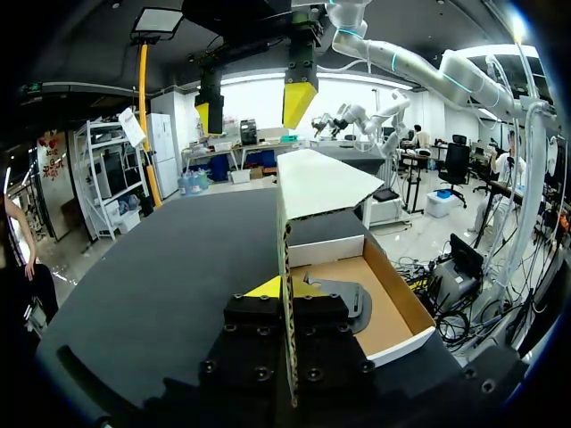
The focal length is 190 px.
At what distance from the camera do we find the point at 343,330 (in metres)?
0.067

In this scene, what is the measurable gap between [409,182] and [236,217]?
202.8cm

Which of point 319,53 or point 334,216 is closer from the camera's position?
point 334,216

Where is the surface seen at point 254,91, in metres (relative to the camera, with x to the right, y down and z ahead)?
(-0.829, -3.031, 4.111)

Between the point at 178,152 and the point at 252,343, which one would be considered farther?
the point at 178,152

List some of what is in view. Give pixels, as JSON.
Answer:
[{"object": "stand", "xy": [350, 302]}, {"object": "lid", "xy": [312, 183]}]

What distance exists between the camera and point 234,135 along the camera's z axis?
4477mm

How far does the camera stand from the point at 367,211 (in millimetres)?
1565

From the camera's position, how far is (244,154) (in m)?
4.268

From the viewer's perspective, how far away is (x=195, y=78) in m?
3.491

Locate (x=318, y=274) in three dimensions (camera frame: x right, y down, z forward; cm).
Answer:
(4.7, 9.7, 26.8)

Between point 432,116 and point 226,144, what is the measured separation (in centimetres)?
597.9

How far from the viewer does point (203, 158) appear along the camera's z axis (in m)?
4.294

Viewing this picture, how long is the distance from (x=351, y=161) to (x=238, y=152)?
141.84 inches

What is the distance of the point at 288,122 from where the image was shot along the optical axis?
0.129 meters

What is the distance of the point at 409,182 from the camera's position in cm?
179.5

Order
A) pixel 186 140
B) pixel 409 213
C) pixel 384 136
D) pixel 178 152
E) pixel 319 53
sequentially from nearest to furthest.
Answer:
pixel 384 136
pixel 409 213
pixel 319 53
pixel 178 152
pixel 186 140

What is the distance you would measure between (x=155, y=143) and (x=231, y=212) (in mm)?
3975
